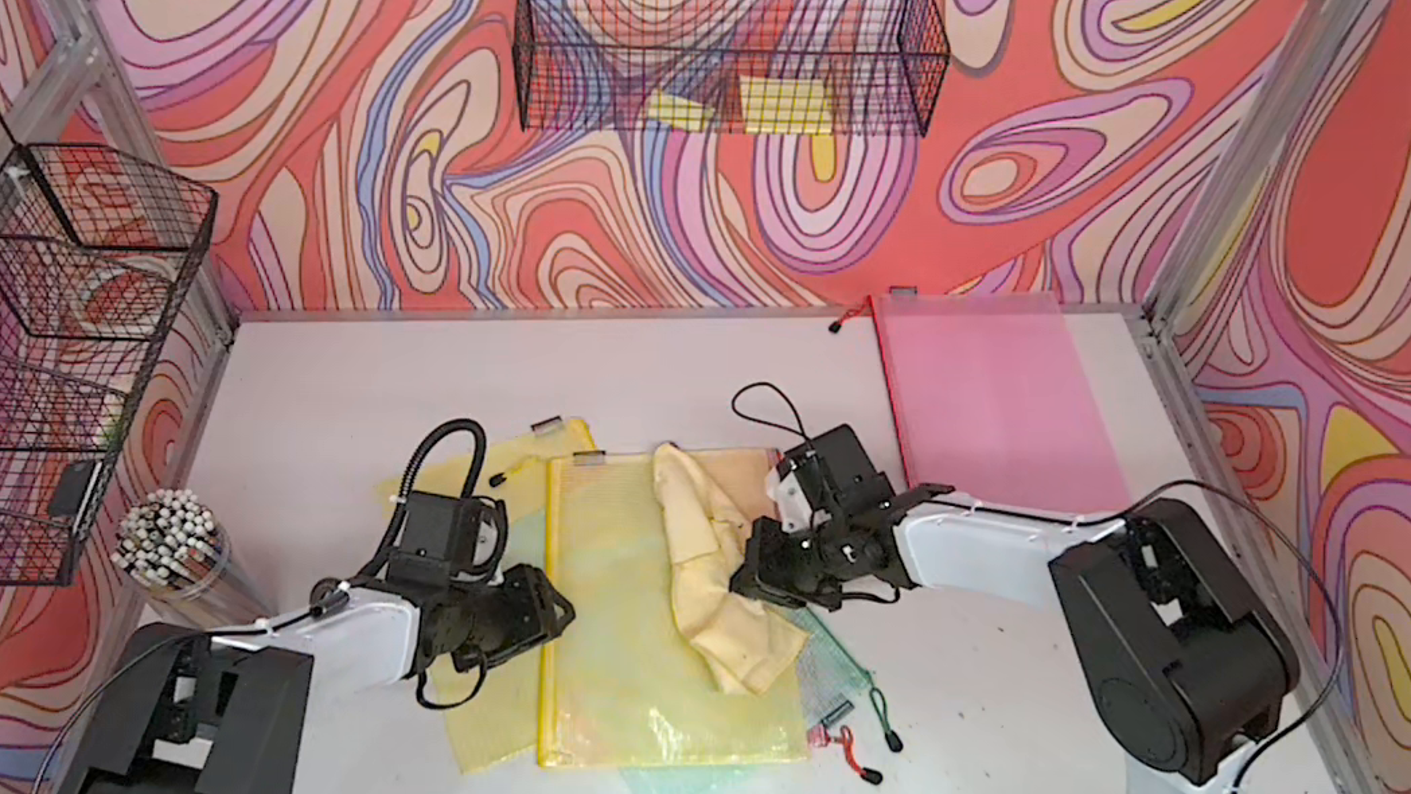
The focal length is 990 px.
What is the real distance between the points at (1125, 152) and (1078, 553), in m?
0.719
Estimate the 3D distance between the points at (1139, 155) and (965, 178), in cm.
18.9
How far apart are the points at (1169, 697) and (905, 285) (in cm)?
79.0
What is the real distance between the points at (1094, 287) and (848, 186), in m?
0.374
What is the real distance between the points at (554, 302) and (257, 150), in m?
0.386
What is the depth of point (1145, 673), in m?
0.521
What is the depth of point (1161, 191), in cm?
114.1
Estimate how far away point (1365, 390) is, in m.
0.920
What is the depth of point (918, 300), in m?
1.253
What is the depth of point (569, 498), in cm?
104.9
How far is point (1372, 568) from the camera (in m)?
0.909
